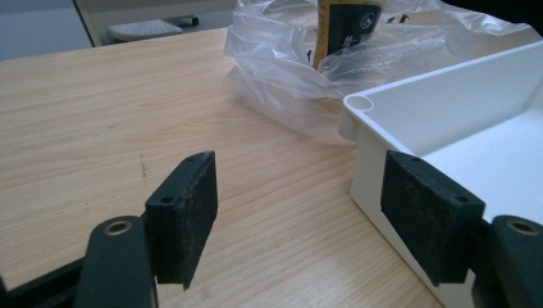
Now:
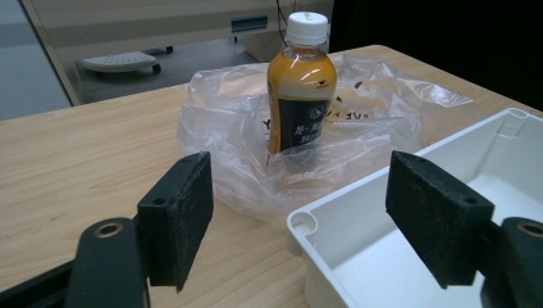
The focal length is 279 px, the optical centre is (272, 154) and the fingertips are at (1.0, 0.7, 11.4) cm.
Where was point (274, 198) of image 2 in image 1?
[329, 84]
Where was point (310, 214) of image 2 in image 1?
[366, 98]
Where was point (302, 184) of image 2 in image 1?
[357, 75]
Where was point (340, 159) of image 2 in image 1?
[393, 56]
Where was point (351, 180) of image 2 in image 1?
[405, 76]
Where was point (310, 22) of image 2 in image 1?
out of view
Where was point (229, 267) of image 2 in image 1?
[275, 170]
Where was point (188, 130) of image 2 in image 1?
[239, 37]
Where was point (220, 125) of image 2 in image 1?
[270, 36]
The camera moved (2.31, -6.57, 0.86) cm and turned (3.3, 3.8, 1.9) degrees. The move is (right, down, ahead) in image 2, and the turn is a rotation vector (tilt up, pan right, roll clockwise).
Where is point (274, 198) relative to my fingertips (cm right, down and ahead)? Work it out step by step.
Match in image 1: (329, 84)
Lens distortion: small
With the camera's turn undone = (329, 84) rotated by (-3.3, -3.8, -1.9) degrees = (307, 100)
Disparity in y = 100 - 198 = -98 px
Pixels from centre = 100 - 154 = -54 px
Depth = (focal length · move down - pixels from centre · move ahead) / disparity = (279 · (-6.57) - (-54) · 0.86) / (-98) = (-1833.03 - (-46.44)) / (-98) = -1786.59 / (-98) = 18.2 cm
Right of the camera = (x - centre x) · depth / focal length = (274 - 272) · 18.2 / 279 = 0.1 cm
Down from the camera = (y - centre y) · depth / focal length = (198 - 154) · 18.2 / 279 = 2.9 cm
Offset = (right, down, depth) - fingertips = (0.1, 2.9, 18.2) - (1.0, 0.7, 11.4) = (-0.9, 2.2, 6.8) cm
Would the fingertips close on that exact spot? no
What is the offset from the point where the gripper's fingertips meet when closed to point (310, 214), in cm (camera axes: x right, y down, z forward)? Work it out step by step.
Match in image 1: (366, 98)
Lens distortion: small
With the camera's turn undone = (366, 98) rotated by (-3.3, -3.8, -1.9) degrees = (343, 113)
Disparity in y = 113 - 214 = -101 px
Pixels from centre = 113 - 154 = -41 px
Depth = (focal length · move down - pixels from centre · move ahead) / disparity = (279 · (-6.57) - (-41) · 0.86) / (-101) = (-1833.03 - (-35.26)) / (-101) = -1797.77 / (-101) = 17.8 cm
Right of the camera = (x - centre x) · depth / focal length = (310 - 272) · 17.8 / 279 = 2.4 cm
Down from the camera = (y - centre y) · depth / focal length = (214 - 154) · 17.8 / 279 = 3.8 cm
Offset = (right, down, depth) - fingertips = (2.4, 3.8, 17.8) - (1.0, 0.7, 11.4) = (1.4, 3.1, 6.4) cm
Would the fingertips close on that exact spot? no
